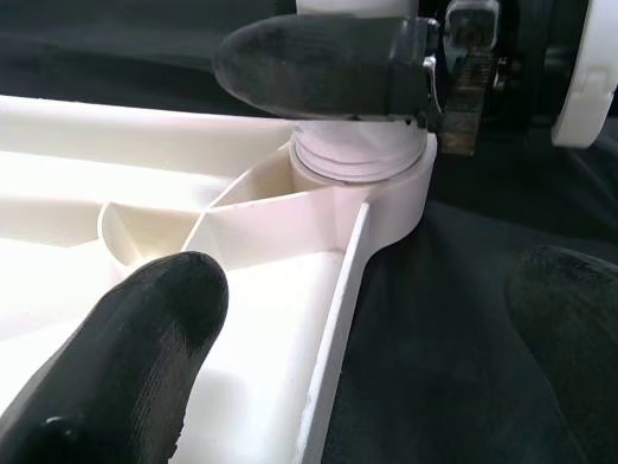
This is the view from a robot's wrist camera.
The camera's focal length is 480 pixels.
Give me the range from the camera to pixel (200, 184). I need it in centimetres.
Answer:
Approximately 20.8 cm.
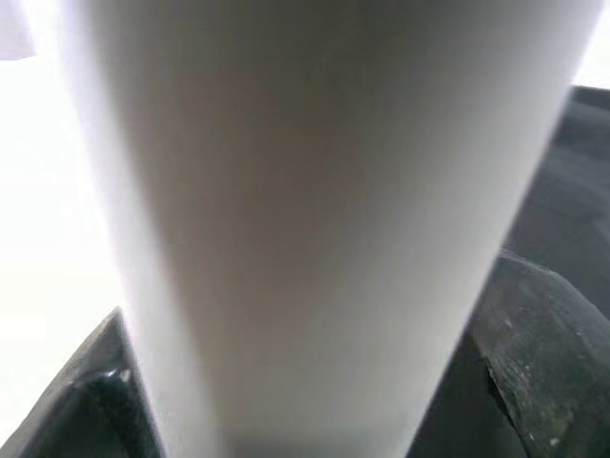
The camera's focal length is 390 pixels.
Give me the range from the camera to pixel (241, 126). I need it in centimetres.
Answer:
Approximately 3.9 cm.
